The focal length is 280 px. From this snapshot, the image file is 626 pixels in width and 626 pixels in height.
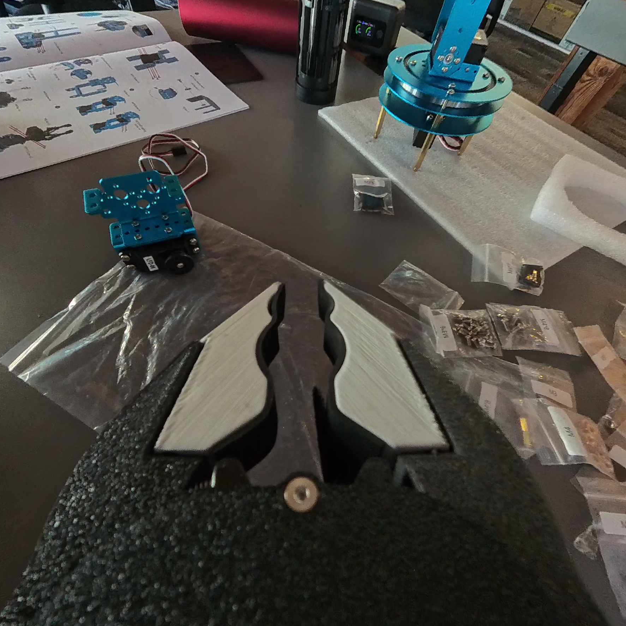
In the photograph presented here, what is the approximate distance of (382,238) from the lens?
10.42 inches

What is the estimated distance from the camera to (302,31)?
0.327 metres

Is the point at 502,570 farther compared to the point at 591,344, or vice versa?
the point at 591,344

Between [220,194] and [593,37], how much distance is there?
1.183 metres

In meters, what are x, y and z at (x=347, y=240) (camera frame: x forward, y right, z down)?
(0.259, 0.030, -0.066)

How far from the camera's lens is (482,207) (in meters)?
0.296

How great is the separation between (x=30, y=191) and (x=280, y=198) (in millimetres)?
227

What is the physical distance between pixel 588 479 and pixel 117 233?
34.8cm

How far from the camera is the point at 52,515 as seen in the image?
0.134m

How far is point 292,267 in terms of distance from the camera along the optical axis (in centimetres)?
23.7

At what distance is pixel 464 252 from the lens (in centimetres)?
26.6

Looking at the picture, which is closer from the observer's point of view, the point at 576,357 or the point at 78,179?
the point at 576,357

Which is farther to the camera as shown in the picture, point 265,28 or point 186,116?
point 265,28

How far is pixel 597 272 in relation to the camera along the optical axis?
0.268 meters

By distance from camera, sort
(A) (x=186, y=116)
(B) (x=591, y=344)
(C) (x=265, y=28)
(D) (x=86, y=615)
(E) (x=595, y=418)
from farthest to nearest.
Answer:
(C) (x=265, y=28) → (A) (x=186, y=116) → (B) (x=591, y=344) → (E) (x=595, y=418) → (D) (x=86, y=615)

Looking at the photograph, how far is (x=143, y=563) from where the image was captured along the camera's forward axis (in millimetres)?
43

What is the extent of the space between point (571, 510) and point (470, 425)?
6.74 inches

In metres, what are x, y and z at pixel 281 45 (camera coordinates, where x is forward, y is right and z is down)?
(0.428, -0.048, -0.406)

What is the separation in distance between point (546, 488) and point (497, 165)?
330 mm

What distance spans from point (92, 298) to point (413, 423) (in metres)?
0.233

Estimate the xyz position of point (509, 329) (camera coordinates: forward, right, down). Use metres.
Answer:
(0.223, 0.150, 0.012)

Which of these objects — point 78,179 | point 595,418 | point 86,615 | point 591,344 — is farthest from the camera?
point 78,179

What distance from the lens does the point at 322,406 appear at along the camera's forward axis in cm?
18.3
